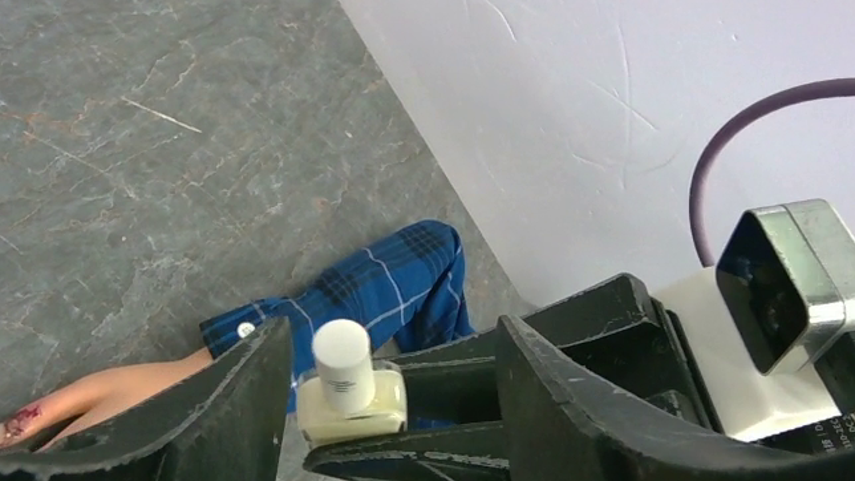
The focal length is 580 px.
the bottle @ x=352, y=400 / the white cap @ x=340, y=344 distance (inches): 1
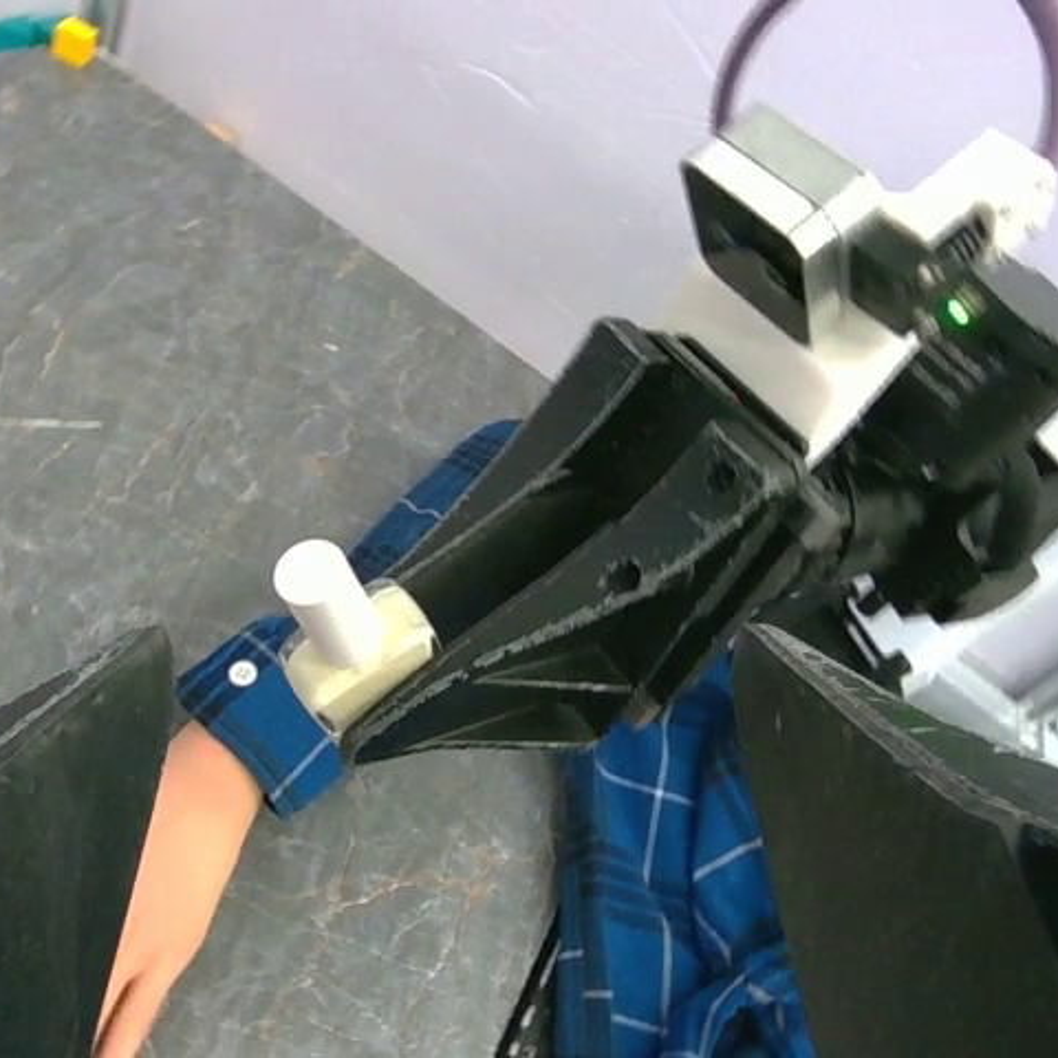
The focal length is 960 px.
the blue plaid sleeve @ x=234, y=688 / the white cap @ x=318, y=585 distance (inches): 10
